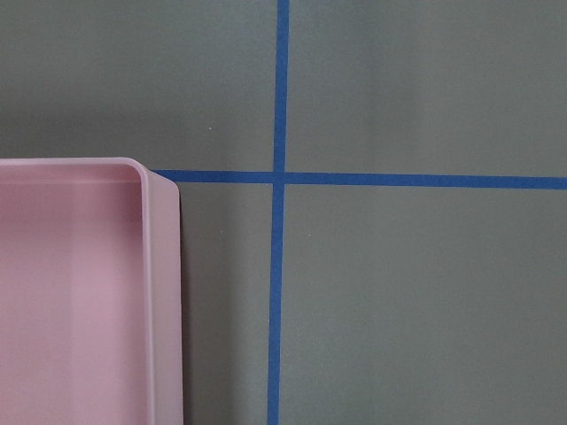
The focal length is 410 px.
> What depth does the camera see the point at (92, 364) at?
14.2 in
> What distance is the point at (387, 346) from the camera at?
14.2 in
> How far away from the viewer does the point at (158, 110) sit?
14.0 in
